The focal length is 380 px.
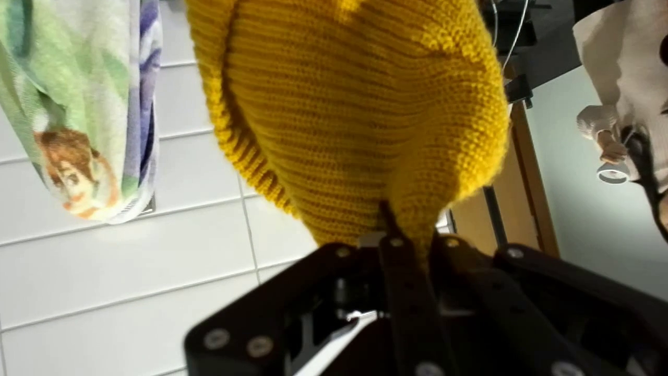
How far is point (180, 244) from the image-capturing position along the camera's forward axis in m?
0.366

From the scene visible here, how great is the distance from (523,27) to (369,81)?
4.273 ft

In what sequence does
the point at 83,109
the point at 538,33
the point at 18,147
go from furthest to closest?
the point at 538,33 → the point at 18,147 → the point at 83,109

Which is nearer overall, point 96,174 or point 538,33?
point 96,174

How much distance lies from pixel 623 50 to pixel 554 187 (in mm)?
956

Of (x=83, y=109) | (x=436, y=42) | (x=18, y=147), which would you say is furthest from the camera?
(x=18, y=147)

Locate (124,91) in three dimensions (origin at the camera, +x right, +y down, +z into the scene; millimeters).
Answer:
(-155, -71, 284)

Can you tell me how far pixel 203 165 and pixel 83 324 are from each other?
0.176 meters

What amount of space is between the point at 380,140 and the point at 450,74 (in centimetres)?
3.6

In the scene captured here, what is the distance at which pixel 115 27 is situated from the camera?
279 millimetres

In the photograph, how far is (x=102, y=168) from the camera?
0.276 metres

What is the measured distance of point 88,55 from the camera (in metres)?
0.261

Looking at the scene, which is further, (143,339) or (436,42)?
(143,339)

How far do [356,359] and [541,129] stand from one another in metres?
2.374

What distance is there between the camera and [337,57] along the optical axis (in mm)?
151

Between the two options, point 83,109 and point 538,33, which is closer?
point 83,109

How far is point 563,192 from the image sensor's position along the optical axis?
6.945ft

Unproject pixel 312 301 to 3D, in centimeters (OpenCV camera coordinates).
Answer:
(-0.6, 3.0, 10.3)

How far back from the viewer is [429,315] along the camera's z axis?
0.282ft

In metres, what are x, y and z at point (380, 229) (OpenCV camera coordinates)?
(0.018, 0.017, 0.152)

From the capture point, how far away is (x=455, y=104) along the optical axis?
141 mm

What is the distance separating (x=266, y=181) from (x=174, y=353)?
0.099 meters

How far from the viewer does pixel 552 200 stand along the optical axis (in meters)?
2.148
